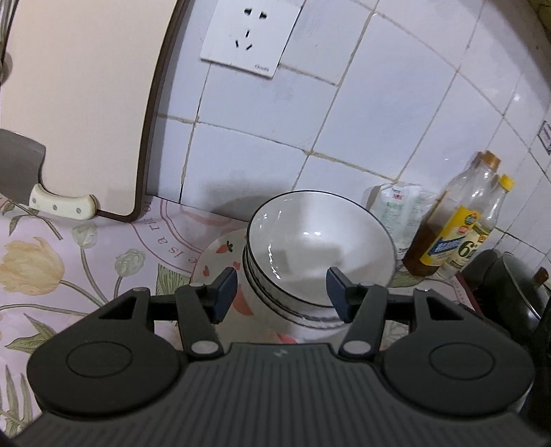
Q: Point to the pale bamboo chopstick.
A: The camera can't see the pale bamboo chopstick from here.
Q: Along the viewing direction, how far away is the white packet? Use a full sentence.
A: Seen from the camera, the white packet lies at a depth of 35.4 cm.
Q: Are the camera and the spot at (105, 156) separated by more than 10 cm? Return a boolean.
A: True
